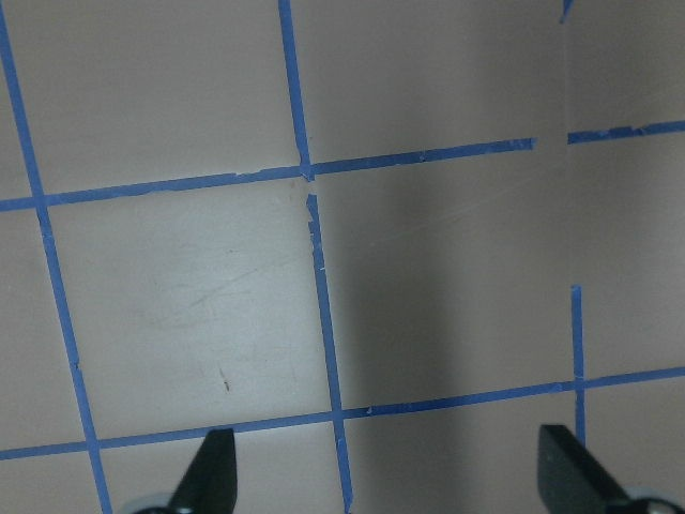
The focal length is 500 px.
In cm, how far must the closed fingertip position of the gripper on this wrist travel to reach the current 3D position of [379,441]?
35.7

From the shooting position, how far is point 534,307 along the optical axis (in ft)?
1.557

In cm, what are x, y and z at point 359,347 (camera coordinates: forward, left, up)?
(47.6, -1.3, -8.5)

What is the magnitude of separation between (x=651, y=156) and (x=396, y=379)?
0.313 metres

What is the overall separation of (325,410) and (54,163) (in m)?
0.336

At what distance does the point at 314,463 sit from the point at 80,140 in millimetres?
372

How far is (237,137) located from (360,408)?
281mm

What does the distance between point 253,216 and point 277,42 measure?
15.1cm

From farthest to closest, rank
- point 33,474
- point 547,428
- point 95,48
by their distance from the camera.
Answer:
point 33,474, point 95,48, point 547,428

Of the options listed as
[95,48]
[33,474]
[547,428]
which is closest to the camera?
[547,428]

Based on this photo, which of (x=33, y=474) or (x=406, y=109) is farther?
(x=33, y=474)

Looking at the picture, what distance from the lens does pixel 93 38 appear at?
0.418m

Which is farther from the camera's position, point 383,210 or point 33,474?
point 33,474

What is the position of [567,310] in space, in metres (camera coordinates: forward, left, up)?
(0.476, -0.213, -0.049)

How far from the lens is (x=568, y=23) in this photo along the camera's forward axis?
429 millimetres

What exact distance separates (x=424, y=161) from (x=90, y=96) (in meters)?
0.295

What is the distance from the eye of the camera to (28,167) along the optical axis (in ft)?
1.428

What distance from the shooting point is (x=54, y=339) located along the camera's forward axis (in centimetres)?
46.4

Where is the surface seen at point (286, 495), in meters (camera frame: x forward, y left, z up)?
(0.502, 0.060, -0.239)

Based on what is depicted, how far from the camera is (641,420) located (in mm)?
500

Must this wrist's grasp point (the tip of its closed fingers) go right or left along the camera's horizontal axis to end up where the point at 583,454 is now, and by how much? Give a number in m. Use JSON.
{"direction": "right", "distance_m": 0.047}

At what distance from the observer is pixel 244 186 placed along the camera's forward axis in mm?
445

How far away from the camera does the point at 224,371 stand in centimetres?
47.6

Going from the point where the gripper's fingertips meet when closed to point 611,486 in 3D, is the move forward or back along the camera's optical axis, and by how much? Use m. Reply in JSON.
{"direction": "back", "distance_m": 0.049}

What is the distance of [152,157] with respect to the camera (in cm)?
43.8

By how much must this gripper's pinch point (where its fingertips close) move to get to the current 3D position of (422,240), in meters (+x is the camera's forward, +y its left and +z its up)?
(0.299, -0.059, 0.075)
